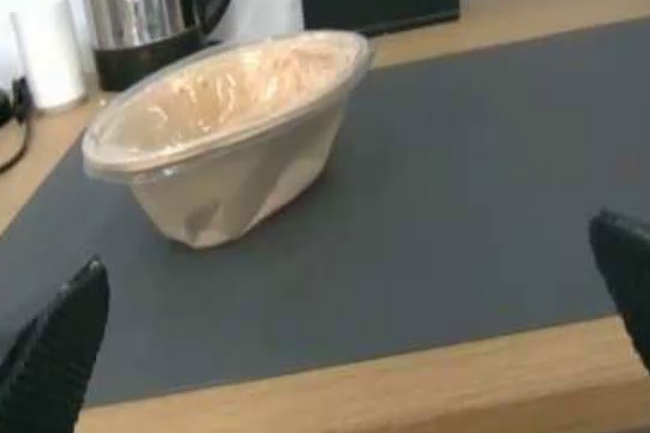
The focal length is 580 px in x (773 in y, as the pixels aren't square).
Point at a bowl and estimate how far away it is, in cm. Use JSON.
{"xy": [223, 136], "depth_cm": 30.5}
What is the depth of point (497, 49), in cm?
61.3
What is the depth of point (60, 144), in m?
0.604
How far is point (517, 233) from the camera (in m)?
0.316
